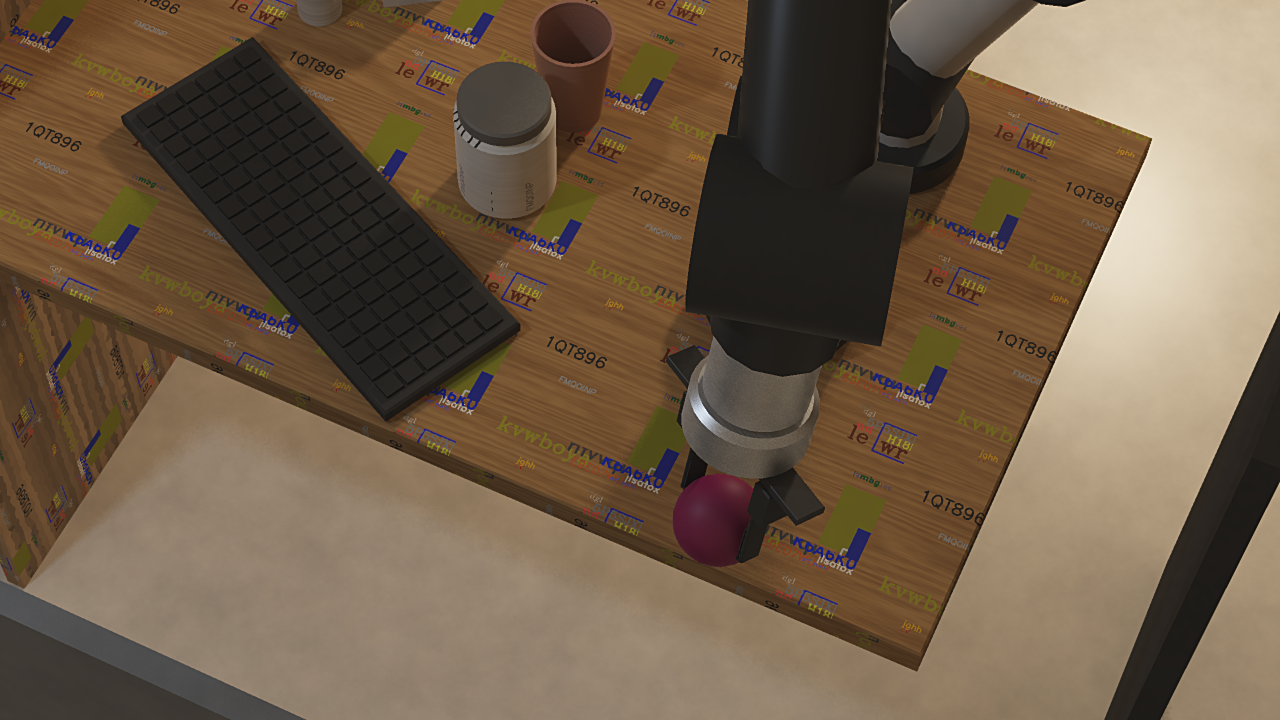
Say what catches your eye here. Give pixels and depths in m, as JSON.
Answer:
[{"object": "keyboard", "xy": [321, 228], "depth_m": 2.001}, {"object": "jar", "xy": [505, 140], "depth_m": 1.938}]

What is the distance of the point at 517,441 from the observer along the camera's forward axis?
1.93m

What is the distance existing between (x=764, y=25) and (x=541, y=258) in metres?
0.72

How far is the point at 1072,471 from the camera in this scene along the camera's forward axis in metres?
2.69

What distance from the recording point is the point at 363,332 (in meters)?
1.95

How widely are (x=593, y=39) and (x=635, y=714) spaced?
787 mm

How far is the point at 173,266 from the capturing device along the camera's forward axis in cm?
200.0

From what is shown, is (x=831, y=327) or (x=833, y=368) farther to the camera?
(x=833, y=368)

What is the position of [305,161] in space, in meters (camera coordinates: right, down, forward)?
(-0.268, -0.159, 2.034)

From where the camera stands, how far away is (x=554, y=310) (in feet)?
6.52

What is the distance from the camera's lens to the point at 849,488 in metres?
1.91

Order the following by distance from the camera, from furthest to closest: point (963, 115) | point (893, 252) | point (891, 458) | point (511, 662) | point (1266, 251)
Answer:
point (1266, 251) > point (511, 662) > point (963, 115) > point (891, 458) > point (893, 252)

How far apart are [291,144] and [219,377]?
0.73 m

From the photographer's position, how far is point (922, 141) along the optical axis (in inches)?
79.97

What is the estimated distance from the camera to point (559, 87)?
6.609 ft

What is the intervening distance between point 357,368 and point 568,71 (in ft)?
0.94

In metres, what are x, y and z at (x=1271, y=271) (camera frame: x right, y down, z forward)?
(0.702, -0.098, 2.825)

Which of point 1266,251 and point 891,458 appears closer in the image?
point 891,458
